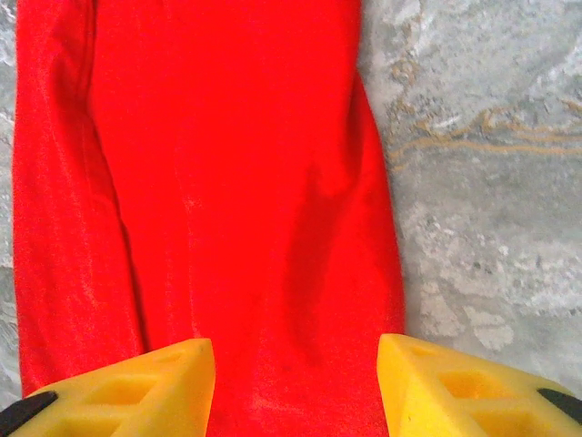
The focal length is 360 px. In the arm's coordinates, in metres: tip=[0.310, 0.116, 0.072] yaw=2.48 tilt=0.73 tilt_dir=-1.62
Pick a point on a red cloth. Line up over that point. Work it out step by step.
Red cloth: pixel (201, 187)
Spot straight below the gripper: (355, 324)
Error right in the picture ≈ -0.076 m
Error up in the picture ≈ 0.064 m
Picture right, in the arm's axes = (cos(yaw), sin(yaw)) = (cos(2.48), sin(2.48)) = (-0.789, 0.614)
Picture up, in the arm's axes = (-sin(yaw), cos(yaw)) = (-0.614, -0.789)
Move = error right × picture right + error up × picture up = -0.076 × (-0.789, 0.614) + 0.064 × (-0.614, -0.789) = (0.021, -0.097) m
Goal = tip + move = (0.310, 0.116) + (0.021, -0.097) = (0.331, 0.019) m
Length of the move = √(0.021² + (-0.097)²) = 0.099 m
Lined up before moving (within 0.02 m)? 0.099 ≥ 0.02, so no
